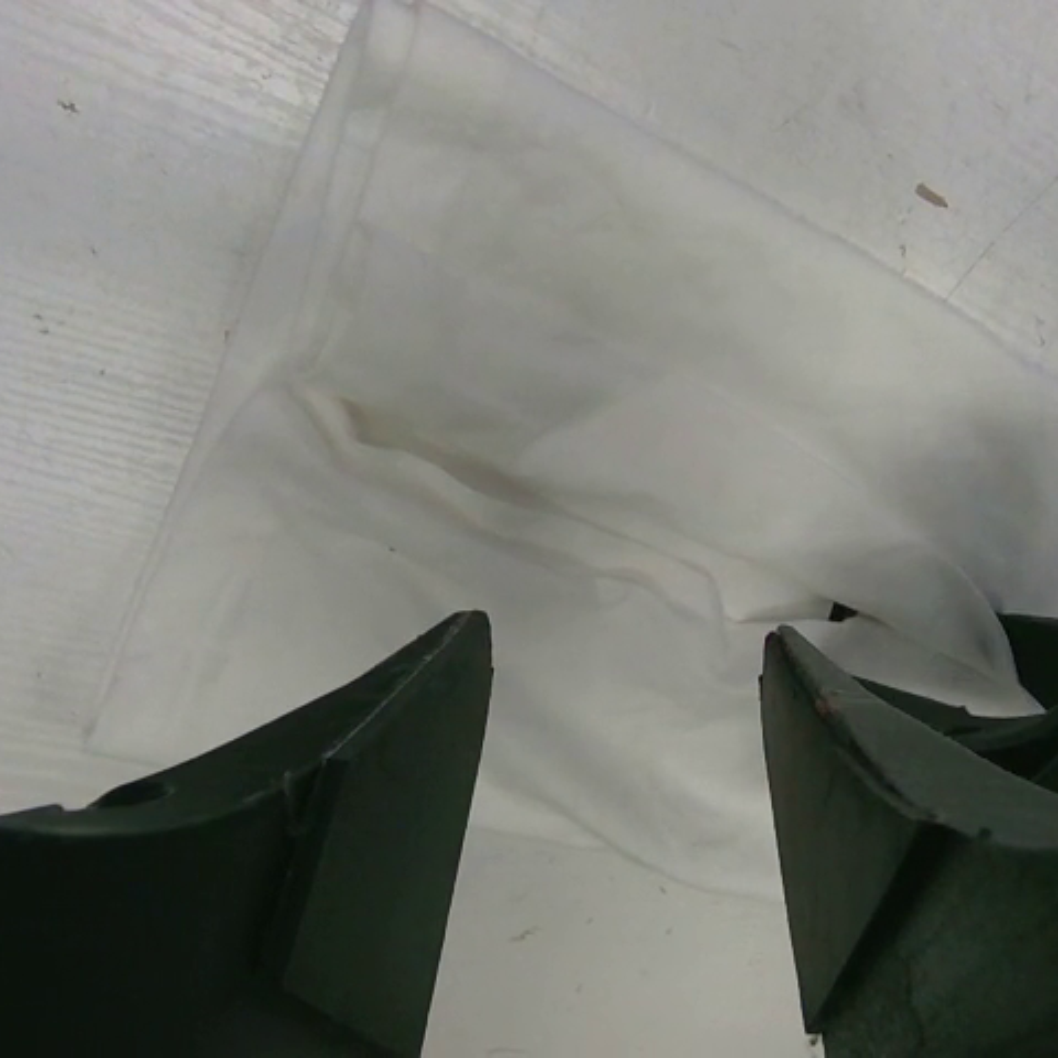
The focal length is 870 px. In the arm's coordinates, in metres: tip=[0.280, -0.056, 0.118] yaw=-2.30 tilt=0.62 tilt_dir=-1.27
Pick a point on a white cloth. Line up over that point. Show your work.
White cloth: pixel (552, 384)
Where the gripper would land: (508, 473)
Offset right in the picture: about 0.013 m
Offset up in the picture: about 0.024 m
Picture right, in the arm's axes = (cos(yaw), sin(yaw)) = (cos(-2.30), sin(-2.30)) = (-0.666, -0.746)
Picture up, in the arm's axes = (-sin(yaw), cos(yaw)) = (0.746, -0.666)
Move = offset right * picture right + offset up * picture up = 0.013 * (-0.666, -0.746) + 0.024 * (0.746, -0.666) = (0.009, -0.026) m
Goal = tip + move = (0.280, -0.056) + (0.009, -0.026) = (0.289, -0.082) m
Distance to move = sqrt(0.009^2 + (-0.026)^2) = 0.028 m
Lined up before the move (within 0.02 m)? 0.028 >= 0.02, so no
